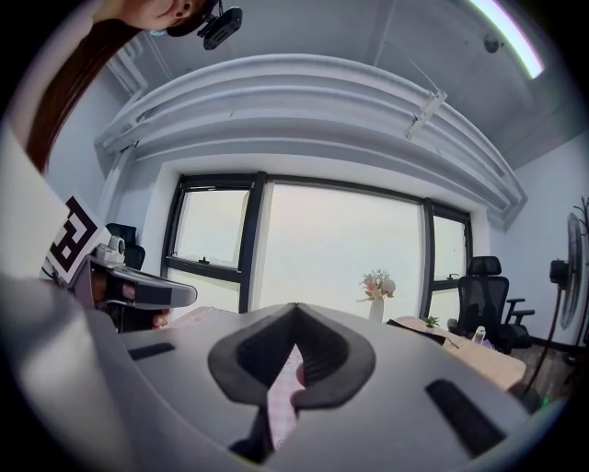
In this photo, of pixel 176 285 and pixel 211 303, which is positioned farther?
pixel 211 303

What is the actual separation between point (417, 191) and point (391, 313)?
3.939 ft

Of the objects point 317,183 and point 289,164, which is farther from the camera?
point 317,183

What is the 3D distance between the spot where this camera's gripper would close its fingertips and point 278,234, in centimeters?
108.4

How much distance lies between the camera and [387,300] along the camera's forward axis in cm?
109.1

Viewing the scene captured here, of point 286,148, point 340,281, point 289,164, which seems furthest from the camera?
point 340,281

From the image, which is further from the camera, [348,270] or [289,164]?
[348,270]

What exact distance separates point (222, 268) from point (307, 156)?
110.7 cm

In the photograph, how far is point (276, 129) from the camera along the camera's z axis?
35.71 inches

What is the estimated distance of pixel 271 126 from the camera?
0.89 m

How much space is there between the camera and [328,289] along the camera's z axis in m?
1.11

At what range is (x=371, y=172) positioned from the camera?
0.97m

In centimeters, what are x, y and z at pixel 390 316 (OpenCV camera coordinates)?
(89.1, 76.9, 106.9)

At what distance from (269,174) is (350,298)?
1.31 meters

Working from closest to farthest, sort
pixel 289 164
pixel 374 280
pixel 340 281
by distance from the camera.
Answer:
1. pixel 374 280
2. pixel 289 164
3. pixel 340 281

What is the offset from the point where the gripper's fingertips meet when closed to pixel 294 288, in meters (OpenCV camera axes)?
(-0.011, 0.383, 1.014)

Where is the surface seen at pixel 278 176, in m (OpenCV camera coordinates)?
(-0.168, -0.534, 1.189)

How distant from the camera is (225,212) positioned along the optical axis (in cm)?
118.2

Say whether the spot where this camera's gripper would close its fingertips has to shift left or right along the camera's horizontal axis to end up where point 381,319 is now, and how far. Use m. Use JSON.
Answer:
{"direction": "right", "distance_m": 0.446}

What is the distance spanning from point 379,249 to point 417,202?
2.298 feet

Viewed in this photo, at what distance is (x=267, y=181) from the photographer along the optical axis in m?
1.20

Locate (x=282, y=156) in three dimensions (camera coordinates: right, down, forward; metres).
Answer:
(-0.101, -0.570, 0.915)

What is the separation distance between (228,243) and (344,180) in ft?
3.85

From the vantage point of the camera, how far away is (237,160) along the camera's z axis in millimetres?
987

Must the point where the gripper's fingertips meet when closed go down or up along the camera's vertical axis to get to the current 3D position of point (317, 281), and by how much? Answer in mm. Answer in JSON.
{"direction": "down", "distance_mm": 328}

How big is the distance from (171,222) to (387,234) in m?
2.13

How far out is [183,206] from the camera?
47.34 inches
